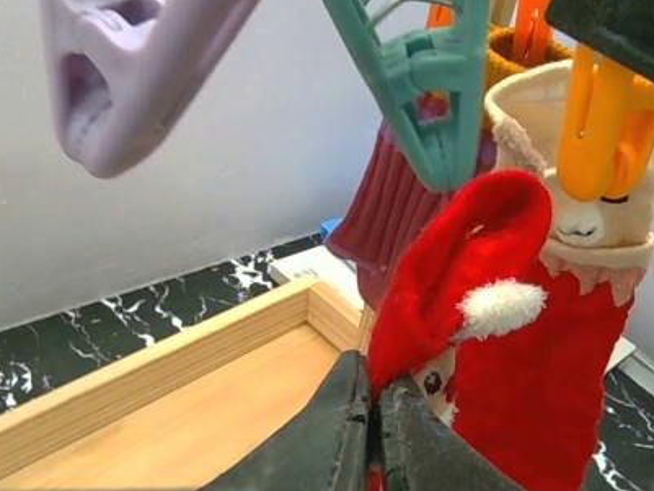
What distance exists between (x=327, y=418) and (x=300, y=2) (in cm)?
61.1

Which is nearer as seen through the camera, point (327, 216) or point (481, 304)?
point (481, 304)

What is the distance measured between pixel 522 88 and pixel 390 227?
177mm

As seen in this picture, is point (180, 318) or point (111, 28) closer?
point (111, 28)

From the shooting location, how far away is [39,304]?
670 mm

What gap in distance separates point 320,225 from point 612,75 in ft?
2.243

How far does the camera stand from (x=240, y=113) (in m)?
0.688

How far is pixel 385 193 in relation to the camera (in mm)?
410

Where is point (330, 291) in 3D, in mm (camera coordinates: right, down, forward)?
(5, 43, 661)

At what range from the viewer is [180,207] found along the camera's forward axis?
70.4 cm

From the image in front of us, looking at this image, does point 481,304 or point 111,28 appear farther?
point 481,304

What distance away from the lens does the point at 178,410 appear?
588 millimetres

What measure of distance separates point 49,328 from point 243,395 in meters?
0.199

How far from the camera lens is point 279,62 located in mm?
683

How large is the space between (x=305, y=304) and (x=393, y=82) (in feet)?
1.812

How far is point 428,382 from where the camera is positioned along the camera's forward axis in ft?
0.442

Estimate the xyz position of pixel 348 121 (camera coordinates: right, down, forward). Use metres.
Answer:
(0.025, -0.131, 0.765)

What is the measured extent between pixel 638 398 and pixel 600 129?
0.576 metres

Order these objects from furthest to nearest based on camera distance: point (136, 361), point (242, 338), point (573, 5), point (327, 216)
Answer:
point (327, 216), point (242, 338), point (136, 361), point (573, 5)

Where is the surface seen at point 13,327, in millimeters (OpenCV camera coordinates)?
(-285, 76, 665)

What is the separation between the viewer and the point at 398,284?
135mm

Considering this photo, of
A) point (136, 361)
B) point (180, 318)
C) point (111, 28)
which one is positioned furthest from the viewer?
point (180, 318)

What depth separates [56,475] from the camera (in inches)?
20.87
